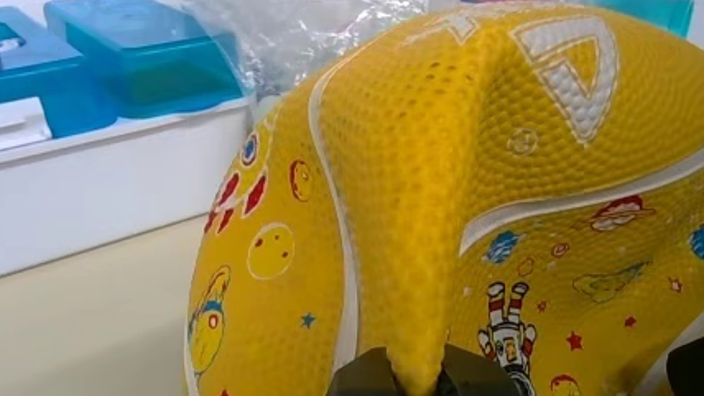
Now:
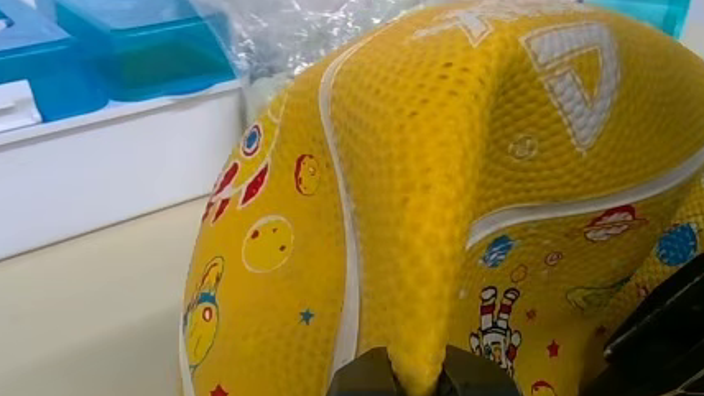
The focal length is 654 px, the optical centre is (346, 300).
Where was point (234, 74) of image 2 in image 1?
[241, 92]
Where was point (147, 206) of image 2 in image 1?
[154, 222]
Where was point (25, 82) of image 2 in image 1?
[36, 100]
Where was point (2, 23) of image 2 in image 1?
[14, 42]
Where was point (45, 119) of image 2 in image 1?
[55, 135]
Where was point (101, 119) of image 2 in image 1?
[110, 135]
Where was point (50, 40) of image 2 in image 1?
[60, 58]
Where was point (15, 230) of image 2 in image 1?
[23, 245]
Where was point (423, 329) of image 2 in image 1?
moved
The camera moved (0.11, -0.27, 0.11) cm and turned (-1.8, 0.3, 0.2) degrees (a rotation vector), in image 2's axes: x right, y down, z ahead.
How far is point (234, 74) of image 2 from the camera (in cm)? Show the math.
Match in image 1: (241, 92)
Lens distortion: small
Without the rotation = (241, 92) rotated by (1.8, -0.3, -0.2) degrees = (236, 69)
Disparity in y = 69 - 74 = -5 px, too small to triangulate
Depth by eye ≈ 34.6 cm
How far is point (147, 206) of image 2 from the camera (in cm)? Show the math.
Match in image 1: (154, 222)
Lens distortion: small
Without the rotation = (154, 222) rotated by (1.8, -0.3, -0.2) degrees = (149, 202)
Disparity in y = 202 - 206 = -4 px, too small to triangulate
Depth by eye ≈ 35.9 cm
